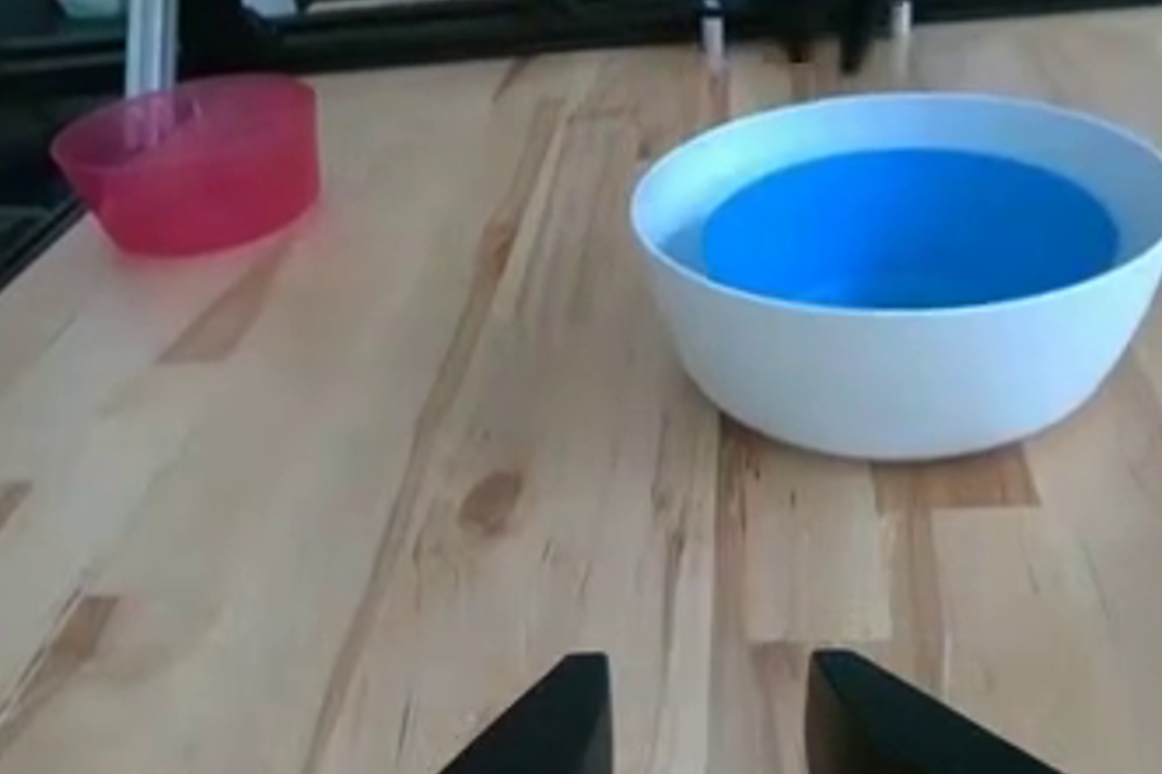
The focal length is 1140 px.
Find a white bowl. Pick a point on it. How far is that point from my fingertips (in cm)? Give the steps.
Where the fingertips would meet: at (720, 692), depth ≈ 10.9 cm
White bowl: at (887, 387), depth ≈ 29.8 cm
Ahead = object depth − fingertip depth = 29.8 − 10.9 = 18.9 cm
Right of the fingertips ≈ 6.2 cm
Down from the fingertips ≈ -4.8 cm
Distance = √(ahead² + right² + down²) = √(18.9² + 6.2² + (-4.8)²) = 20.5 cm
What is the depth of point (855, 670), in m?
0.101
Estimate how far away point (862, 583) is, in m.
0.293
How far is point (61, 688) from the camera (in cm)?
29.2
